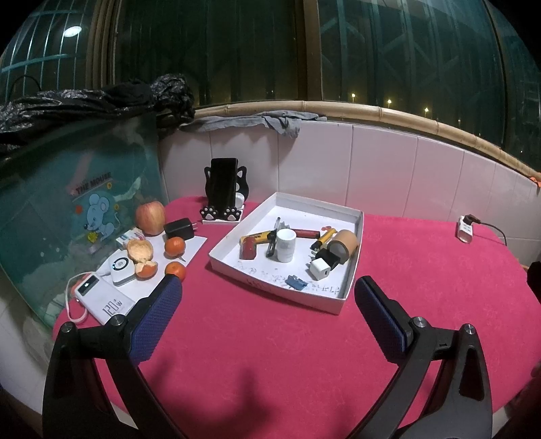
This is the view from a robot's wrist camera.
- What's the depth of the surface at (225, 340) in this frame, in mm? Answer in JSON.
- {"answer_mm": 261}
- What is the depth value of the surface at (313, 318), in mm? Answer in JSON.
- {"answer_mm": 292}
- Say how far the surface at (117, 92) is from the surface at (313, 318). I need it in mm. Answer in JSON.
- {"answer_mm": 586}
